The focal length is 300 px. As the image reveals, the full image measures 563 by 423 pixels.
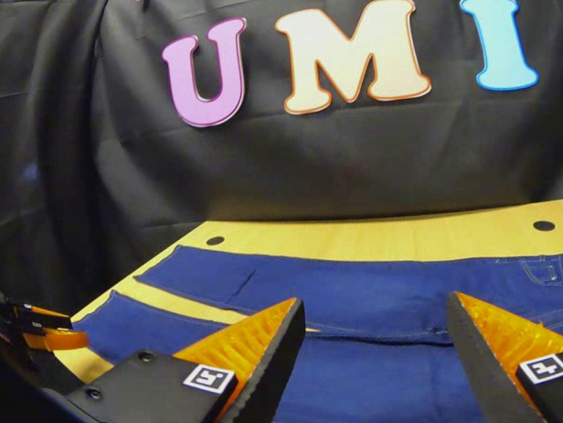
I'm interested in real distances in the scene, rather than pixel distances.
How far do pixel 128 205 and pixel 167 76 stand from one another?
48.4 centimetres

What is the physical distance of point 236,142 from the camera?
0.739 meters

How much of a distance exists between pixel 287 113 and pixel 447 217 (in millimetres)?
494

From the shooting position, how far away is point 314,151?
69.4cm

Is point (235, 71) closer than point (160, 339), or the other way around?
point (160, 339)

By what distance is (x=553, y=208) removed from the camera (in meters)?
0.519

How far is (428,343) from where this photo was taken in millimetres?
312

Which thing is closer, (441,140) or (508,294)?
(508,294)

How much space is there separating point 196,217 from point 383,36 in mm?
756

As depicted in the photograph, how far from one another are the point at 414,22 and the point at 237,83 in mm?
473

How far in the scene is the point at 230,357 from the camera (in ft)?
0.349

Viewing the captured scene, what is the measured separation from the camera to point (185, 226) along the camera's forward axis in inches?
34.82

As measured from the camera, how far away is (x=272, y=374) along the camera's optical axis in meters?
0.104

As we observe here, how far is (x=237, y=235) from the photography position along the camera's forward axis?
2.506 feet

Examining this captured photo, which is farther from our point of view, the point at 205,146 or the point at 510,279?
the point at 205,146

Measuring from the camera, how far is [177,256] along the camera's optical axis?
699 mm

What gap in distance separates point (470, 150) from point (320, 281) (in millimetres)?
497

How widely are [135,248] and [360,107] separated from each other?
3.026ft

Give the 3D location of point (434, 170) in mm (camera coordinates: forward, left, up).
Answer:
(632, -368, 108)

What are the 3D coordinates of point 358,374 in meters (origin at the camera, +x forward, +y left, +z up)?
(0.299, -0.073, -0.229)

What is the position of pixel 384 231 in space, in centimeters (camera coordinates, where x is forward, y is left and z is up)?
(65.2, -23.6, -5.6)
